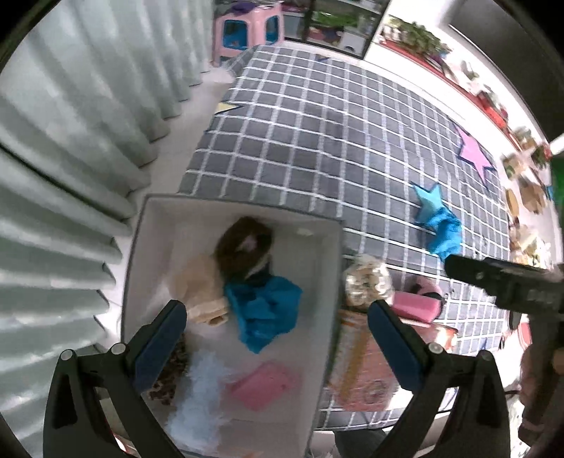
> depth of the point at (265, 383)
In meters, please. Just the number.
0.224
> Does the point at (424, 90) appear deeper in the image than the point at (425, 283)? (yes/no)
Yes
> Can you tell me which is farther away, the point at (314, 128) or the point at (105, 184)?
point at (105, 184)
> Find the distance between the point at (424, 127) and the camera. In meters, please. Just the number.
0.365
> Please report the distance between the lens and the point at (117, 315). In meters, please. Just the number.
0.718
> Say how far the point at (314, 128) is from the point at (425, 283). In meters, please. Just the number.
0.312
